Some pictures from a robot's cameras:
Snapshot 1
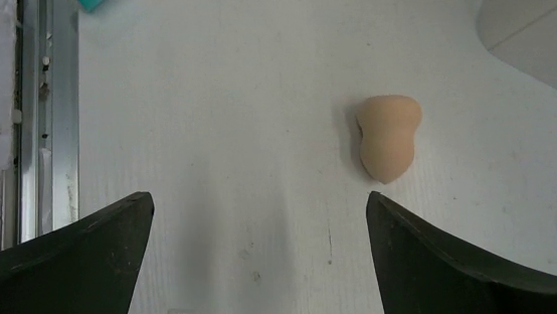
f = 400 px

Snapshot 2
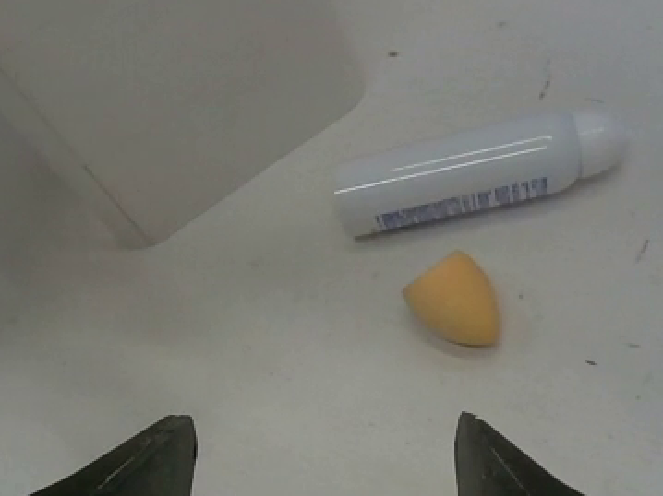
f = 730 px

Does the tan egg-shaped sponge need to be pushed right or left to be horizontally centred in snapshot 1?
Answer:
left
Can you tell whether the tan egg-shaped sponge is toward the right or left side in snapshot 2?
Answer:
right
